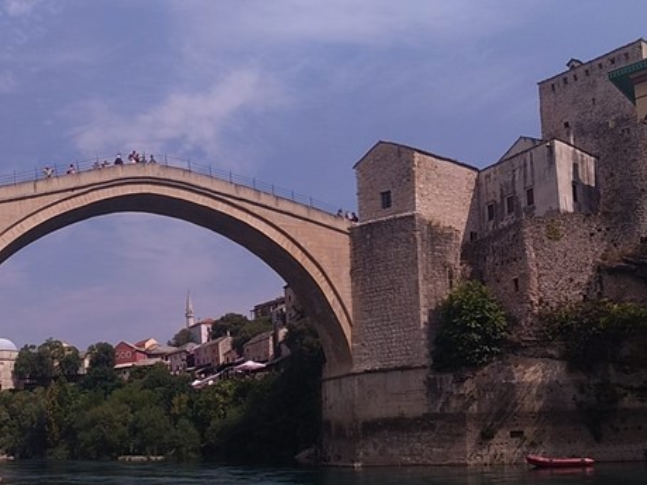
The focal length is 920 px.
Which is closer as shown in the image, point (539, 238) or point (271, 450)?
point (539, 238)

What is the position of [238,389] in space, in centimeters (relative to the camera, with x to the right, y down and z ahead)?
(-410, 712, 4420)

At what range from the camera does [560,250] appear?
88.4ft

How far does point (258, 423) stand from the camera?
38.4 meters

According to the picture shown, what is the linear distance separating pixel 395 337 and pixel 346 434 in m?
3.41

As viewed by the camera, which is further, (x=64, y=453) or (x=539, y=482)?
(x=64, y=453)

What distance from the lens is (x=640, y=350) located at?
24.2 metres

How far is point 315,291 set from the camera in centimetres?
2939

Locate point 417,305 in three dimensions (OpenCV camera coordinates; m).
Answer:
(2.81, 1.88, 27.72)

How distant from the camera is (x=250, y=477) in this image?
26246 millimetres

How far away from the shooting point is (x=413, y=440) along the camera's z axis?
26.5m

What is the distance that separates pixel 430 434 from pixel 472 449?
1302 mm

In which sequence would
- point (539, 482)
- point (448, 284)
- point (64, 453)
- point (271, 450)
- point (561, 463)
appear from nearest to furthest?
point (539, 482), point (561, 463), point (448, 284), point (271, 450), point (64, 453)

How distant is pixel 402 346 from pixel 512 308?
342 centimetres

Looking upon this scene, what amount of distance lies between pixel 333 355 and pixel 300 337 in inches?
257

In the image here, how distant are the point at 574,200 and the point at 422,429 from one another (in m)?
8.19

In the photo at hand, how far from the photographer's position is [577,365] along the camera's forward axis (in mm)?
24769

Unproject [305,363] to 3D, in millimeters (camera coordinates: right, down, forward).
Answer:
(-752, 4851, 37002)

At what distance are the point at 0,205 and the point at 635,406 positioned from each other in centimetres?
1747

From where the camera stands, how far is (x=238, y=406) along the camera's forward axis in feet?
140

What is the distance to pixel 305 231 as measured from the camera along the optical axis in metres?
29.6

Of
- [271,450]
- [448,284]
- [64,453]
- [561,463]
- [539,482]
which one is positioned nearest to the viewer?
[539,482]
